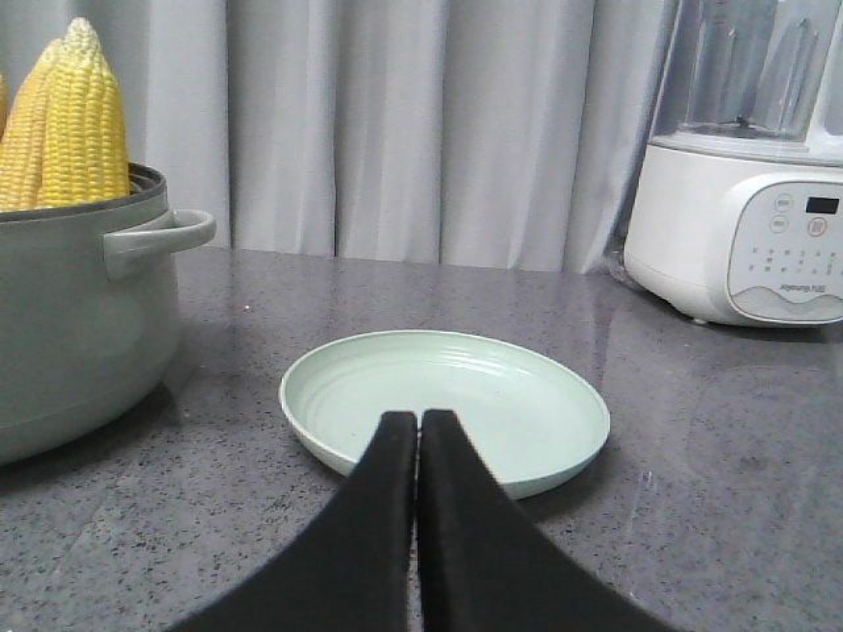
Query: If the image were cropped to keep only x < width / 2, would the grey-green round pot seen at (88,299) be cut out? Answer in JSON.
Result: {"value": "no"}
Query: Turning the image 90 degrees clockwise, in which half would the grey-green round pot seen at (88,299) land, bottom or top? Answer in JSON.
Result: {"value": "top"}
